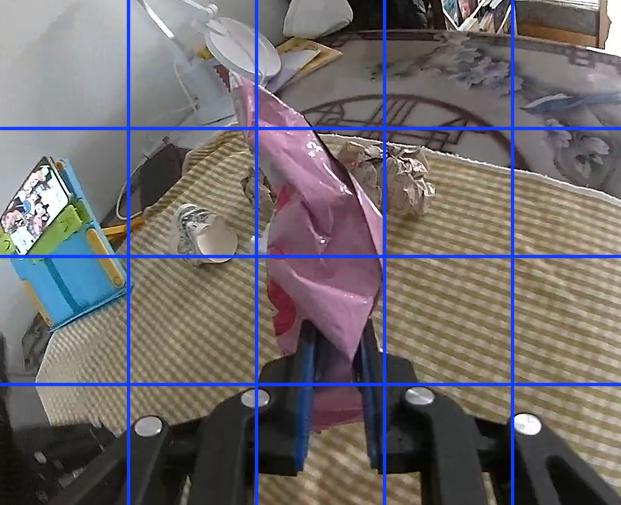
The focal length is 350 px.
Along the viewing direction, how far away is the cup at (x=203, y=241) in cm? 34.7 centimetres
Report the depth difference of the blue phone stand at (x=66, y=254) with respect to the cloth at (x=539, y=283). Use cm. 16.3 centimetres
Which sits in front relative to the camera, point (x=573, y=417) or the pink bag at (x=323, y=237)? the pink bag at (x=323, y=237)
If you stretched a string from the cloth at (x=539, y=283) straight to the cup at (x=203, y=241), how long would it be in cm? 31.1 centimetres
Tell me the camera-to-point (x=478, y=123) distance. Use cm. 34.9 centimetres
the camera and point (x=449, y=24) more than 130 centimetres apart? no
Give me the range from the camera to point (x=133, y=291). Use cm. 39.7 centimetres
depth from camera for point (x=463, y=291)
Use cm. 25.3 centimetres
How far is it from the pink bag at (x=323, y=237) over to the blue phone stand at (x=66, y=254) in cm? 43.7 centimetres
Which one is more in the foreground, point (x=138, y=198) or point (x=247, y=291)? point (x=247, y=291)
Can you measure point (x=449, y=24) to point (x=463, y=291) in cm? 91.9 centimetres
